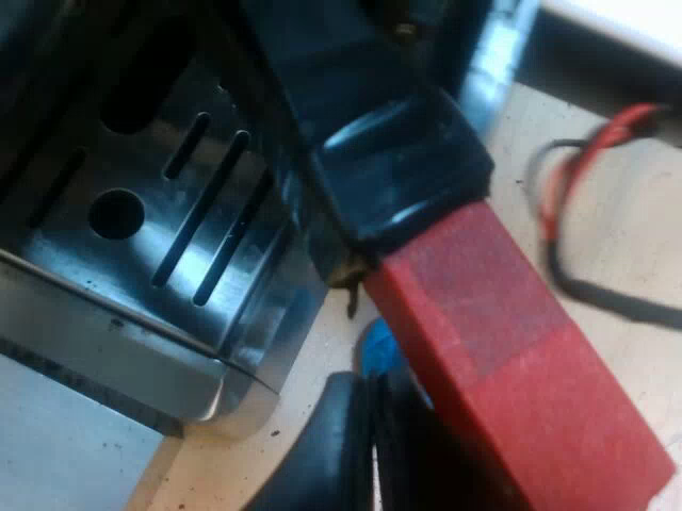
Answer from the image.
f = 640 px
(1) What is the distance between the espresso machine at pixel column 96, row 351 and the spot at pixel column 664, row 269, measured point to point?
Solution: 24.8 cm
(2) Which of these is closer to the viewer: the spot at pixel column 6, row 380 or the spot at pixel column 351, row 399?
Solution: The spot at pixel column 351, row 399
(3) For the log: distance between the spot at pixel column 351, row 399 and the spot at pixel column 6, row 380?
Solution: 15.7 cm
(4) am i right that the espresso machine at pixel column 96, row 351 is further from camera than the spot at pixel column 664, row 269
Solution: No
(5) How much distance separates the camera from the spot at pixel column 66, row 352?
Solution: 20.9 cm
(6) what depth is the spot at pixel column 280, row 318 at
Solution: 22.4 cm
(7) what depth is the spot at pixel column 232, row 339 at
Solution: 21.4 cm
